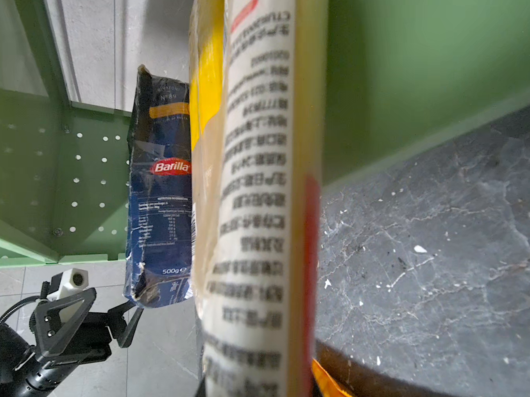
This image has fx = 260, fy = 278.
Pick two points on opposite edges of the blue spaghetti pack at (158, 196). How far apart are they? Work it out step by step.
True span ≈ 20.8 cm
Edges: (157, 307), (160, 77)
Span in the image = √((160 − 157)² + (307 − 77)²) = 230 px
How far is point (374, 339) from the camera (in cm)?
23.4
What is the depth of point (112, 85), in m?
0.475
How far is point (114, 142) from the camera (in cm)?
37.2
